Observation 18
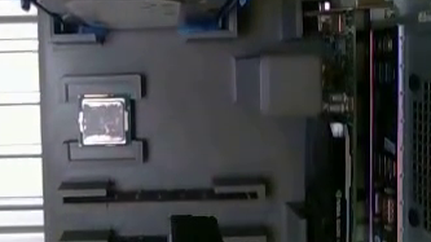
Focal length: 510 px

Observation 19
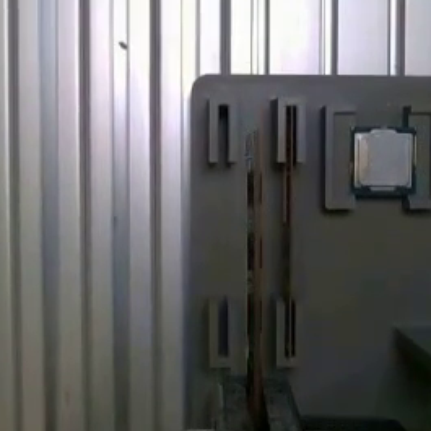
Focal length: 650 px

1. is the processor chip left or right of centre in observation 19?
right
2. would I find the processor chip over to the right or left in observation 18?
left
